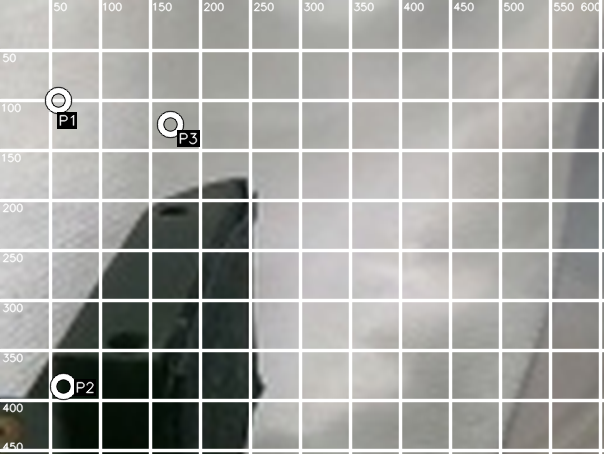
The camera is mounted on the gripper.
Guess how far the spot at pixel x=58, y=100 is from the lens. Its depth is about 143 millimeters.
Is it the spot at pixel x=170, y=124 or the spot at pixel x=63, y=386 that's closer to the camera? The spot at pixel x=63, y=386, it seems.
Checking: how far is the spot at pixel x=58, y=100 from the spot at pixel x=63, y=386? The distance is about 76 millimeters.
